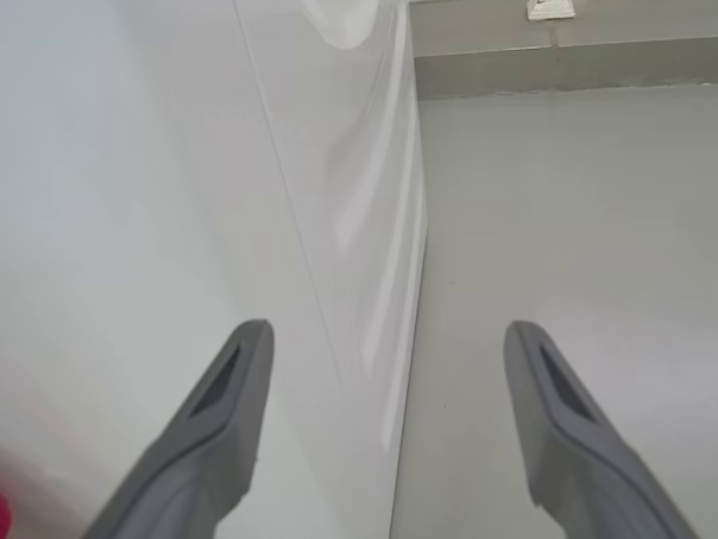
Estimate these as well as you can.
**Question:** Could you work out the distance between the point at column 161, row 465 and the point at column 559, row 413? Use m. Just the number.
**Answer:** 0.051

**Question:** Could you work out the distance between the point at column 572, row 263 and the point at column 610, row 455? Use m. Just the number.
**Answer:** 0.588

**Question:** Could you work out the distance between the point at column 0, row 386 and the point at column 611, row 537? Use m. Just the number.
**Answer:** 0.261

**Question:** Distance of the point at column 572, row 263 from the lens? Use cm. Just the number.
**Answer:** 62.1

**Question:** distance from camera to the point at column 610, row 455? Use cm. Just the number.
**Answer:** 7.0

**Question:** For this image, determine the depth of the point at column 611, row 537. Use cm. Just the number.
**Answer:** 6.1

